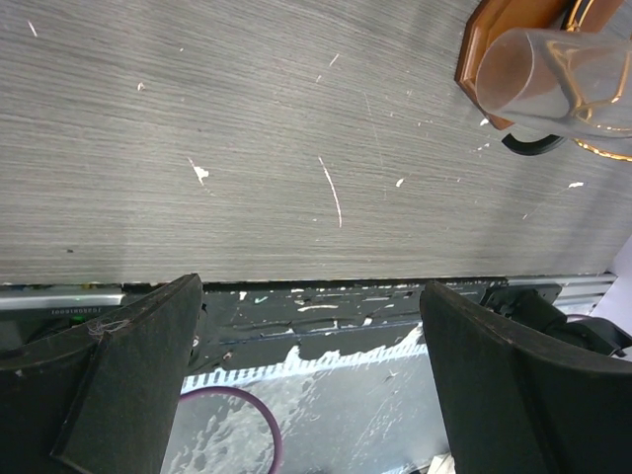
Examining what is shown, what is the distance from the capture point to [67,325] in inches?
11.12

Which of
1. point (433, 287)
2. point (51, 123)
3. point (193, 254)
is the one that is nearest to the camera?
point (433, 287)

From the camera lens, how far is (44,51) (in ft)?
0.686

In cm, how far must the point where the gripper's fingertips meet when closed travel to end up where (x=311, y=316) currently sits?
27.8

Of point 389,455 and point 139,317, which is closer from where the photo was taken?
point 139,317

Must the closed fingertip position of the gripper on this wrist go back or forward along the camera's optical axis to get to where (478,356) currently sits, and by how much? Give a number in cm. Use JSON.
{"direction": "back", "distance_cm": 5.2}

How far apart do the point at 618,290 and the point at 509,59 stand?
2.317 ft

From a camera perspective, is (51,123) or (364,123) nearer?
(51,123)

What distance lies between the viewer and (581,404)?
0.061 m

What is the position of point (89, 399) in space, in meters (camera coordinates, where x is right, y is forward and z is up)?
(-0.045, 0.075, -0.032)

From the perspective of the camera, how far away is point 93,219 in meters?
0.267

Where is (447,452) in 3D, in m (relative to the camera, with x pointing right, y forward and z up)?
(0.294, 0.854, -0.477)

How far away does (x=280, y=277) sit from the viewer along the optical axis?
0.372 metres

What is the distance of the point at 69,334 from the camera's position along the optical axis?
0.086 metres

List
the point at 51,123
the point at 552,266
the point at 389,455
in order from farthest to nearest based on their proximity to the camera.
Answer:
the point at 389,455
the point at 552,266
the point at 51,123

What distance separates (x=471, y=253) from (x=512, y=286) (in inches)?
5.40

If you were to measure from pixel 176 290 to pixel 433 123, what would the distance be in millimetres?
303

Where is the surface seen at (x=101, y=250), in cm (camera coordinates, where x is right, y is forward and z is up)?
(-15.7, 28.1, -0.8)

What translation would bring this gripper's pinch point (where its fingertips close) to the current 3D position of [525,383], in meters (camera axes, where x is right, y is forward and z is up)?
(0.044, -0.073, -0.012)

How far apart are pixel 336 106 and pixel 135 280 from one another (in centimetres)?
21.1

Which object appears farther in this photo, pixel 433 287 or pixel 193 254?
pixel 193 254

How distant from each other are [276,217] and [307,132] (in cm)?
7.7

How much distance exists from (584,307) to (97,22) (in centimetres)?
91.2

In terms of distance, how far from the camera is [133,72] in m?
0.232

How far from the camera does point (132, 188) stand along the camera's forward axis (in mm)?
268

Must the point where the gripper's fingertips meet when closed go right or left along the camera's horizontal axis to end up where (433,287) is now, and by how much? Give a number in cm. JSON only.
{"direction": "right", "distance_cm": 4.3}

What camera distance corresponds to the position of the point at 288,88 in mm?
280
